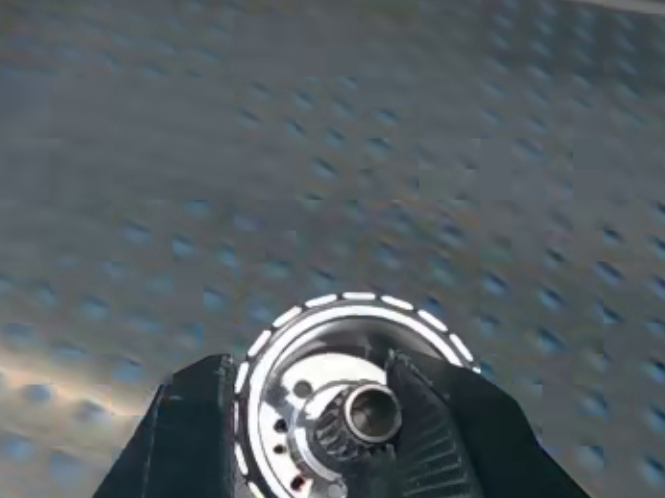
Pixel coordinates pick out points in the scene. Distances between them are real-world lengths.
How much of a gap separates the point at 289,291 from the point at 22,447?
3.77 inches

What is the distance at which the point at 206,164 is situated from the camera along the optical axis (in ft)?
0.920

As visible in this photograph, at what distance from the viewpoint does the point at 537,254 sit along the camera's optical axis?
0.883 feet

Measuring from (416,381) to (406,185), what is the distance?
0.657 feet

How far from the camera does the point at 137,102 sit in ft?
0.980

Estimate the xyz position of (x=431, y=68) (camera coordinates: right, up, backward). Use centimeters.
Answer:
(4.0, 7.5, -32.9)

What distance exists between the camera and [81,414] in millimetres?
210

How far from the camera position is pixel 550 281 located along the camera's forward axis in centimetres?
26.2

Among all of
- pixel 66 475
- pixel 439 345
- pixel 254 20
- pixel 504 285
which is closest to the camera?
pixel 439 345

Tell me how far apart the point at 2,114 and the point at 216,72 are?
0.288ft

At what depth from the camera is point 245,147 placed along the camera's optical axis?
0.289 metres

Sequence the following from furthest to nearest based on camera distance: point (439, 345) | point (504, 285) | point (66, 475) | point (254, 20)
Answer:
point (254, 20) → point (504, 285) → point (66, 475) → point (439, 345)

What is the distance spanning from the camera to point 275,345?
10.3 centimetres

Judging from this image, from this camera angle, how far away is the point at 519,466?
0.239 ft

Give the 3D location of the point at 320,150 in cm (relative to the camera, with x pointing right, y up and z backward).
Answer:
(-0.6, 3.7, -29.1)

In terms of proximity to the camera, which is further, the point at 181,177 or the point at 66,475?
the point at 181,177

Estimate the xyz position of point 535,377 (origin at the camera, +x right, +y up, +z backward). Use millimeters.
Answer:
(60, -39, -238)

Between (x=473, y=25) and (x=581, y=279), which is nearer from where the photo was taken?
(x=581, y=279)

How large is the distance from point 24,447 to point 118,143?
0.126 meters

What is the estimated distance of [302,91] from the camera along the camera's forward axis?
1.024 ft

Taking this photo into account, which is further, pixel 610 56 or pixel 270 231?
pixel 610 56

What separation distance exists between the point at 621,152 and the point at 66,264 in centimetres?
21.1

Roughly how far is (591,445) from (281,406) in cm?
14.9
